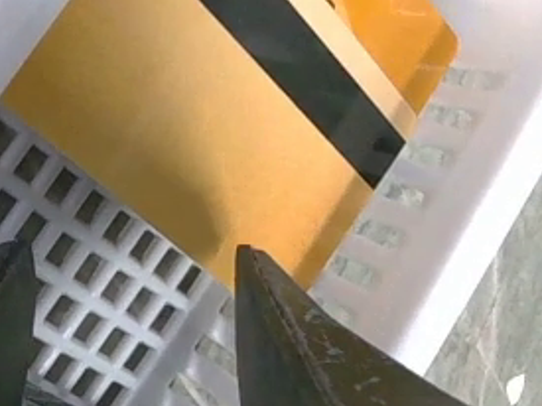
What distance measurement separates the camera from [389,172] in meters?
0.18

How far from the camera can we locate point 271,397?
0.301 ft

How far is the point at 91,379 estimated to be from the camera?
16.9 centimetres

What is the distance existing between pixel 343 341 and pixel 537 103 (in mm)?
90

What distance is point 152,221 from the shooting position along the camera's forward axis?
0.15 meters

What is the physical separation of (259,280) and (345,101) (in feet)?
0.19

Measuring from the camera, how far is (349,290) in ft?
0.57

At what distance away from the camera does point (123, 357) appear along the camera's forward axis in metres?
0.17

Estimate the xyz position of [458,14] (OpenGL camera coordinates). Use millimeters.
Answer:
(38, 39, -181)

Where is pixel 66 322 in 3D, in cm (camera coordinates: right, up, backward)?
(-4.0, -2.3, -16.1)

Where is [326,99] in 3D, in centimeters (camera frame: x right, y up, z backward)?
(1.0, 2.0, -16.7)

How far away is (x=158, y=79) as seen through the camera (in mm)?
143

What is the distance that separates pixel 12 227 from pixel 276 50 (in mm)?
57

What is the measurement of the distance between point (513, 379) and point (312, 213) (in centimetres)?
12.2

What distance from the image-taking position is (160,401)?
177mm

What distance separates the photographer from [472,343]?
248 millimetres

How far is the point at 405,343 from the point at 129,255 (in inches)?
2.14
